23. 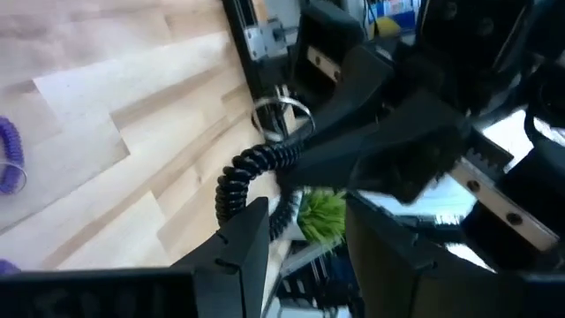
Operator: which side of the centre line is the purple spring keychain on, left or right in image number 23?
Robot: left
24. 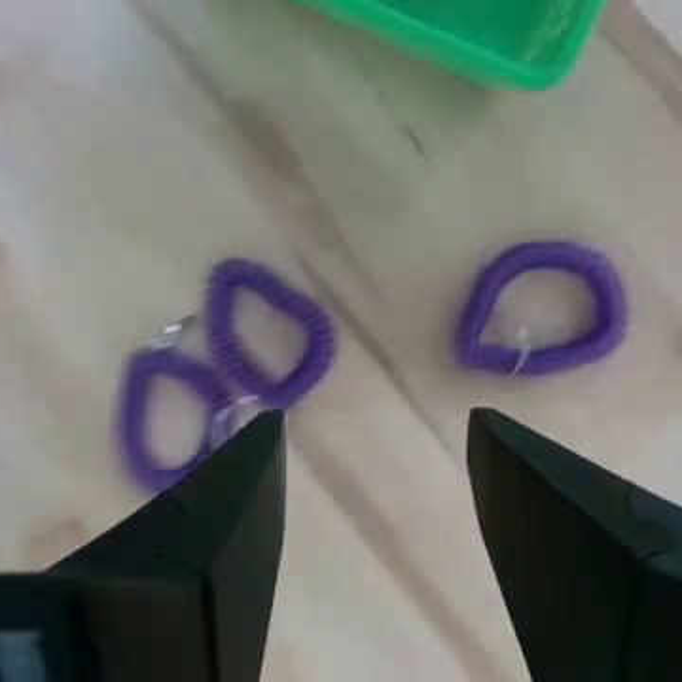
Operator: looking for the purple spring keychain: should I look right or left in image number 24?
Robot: right
